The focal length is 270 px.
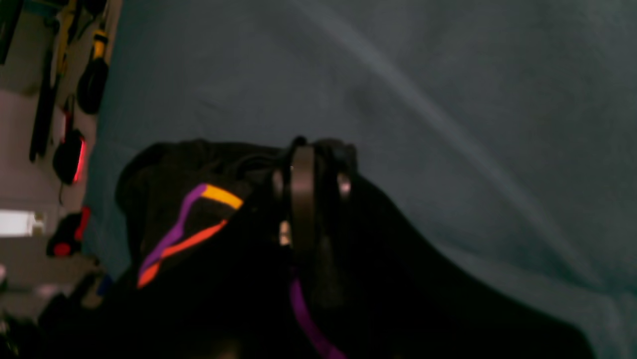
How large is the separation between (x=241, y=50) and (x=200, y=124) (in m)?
0.077

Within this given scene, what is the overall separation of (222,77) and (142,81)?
7.68 inches

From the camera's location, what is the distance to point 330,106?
0.509 feet

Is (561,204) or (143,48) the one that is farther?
(143,48)

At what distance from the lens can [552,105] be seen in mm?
90

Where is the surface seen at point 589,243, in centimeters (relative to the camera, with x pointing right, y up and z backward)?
(8.3, -1.9, -8.2)

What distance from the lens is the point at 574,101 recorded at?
0.087 metres

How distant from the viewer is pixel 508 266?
0.096m

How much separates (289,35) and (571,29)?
0.150m

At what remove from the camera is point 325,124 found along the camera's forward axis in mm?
156

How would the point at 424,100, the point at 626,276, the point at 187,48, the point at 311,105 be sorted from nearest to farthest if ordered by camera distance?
the point at 626,276 < the point at 424,100 < the point at 311,105 < the point at 187,48

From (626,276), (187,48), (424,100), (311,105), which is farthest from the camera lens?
(187,48)

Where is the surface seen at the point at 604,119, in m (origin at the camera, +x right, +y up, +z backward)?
(0.087, 0.018, -0.082)

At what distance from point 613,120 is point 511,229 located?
4.4 cm

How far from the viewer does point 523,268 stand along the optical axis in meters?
0.094

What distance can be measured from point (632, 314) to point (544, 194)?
0.040 meters

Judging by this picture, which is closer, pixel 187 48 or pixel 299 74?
pixel 299 74

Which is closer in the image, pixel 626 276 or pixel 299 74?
pixel 626 276

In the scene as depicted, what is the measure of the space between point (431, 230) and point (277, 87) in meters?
0.137

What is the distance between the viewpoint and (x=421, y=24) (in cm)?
12.3

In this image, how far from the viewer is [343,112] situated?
0.148 metres

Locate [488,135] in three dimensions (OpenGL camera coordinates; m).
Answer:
(0.063, 0.016, -0.101)

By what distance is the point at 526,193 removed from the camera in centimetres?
9.2
